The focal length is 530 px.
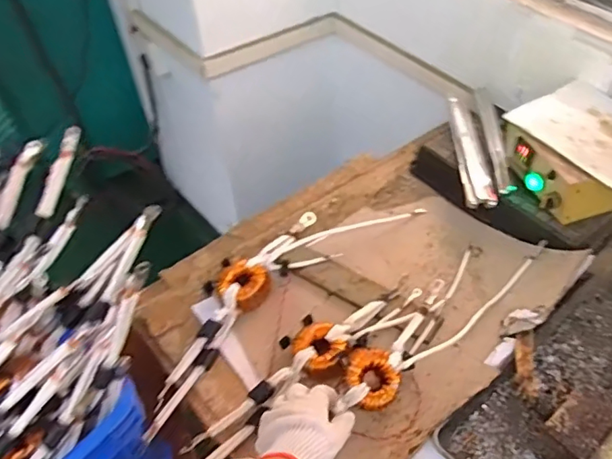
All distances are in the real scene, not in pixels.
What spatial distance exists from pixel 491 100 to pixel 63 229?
2.734 ft

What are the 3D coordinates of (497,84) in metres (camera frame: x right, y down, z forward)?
(0.426, -0.318, 1.142)

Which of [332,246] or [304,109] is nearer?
[332,246]

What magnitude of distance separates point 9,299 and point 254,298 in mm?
314

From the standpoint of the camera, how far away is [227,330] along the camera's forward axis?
0.787m

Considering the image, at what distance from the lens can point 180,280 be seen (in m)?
0.878

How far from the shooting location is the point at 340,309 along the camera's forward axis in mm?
810

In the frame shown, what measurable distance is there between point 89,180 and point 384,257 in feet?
4.771

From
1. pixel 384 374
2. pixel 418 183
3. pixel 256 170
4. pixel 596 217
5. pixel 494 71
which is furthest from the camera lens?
pixel 256 170

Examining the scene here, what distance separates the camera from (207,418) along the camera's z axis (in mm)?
712

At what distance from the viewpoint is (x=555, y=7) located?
3.108ft

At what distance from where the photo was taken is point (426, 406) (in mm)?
669

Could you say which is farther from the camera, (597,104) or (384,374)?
(597,104)

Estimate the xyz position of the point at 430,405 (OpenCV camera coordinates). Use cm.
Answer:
(16.7, 23.5, 66.8)

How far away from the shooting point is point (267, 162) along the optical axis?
1693 millimetres

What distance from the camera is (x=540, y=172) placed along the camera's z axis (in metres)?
0.839

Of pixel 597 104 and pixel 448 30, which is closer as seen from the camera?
pixel 597 104

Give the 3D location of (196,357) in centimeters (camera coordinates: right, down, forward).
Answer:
(-14.9, 18.2, 75.3)

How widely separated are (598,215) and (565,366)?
278 mm

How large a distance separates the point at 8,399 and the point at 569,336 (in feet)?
2.294

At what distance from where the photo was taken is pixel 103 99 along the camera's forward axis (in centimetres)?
189.3

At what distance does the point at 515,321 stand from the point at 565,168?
251 millimetres

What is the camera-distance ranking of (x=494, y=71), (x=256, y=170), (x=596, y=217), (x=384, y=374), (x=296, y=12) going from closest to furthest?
(x=384, y=374) < (x=596, y=217) < (x=494, y=71) < (x=296, y=12) < (x=256, y=170)
